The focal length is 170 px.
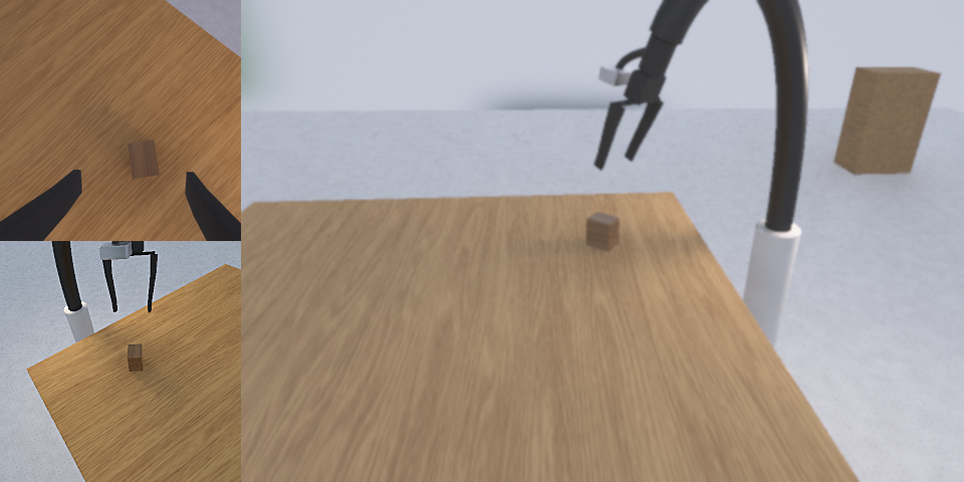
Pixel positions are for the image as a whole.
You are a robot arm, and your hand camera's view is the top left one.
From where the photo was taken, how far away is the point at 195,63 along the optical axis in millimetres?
323

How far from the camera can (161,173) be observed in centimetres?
28.5

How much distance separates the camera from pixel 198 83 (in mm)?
312

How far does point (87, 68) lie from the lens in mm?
367

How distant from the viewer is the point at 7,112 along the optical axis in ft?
1.24

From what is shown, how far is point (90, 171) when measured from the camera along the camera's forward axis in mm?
314

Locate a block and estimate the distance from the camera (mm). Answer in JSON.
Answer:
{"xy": [143, 159], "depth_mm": 243}
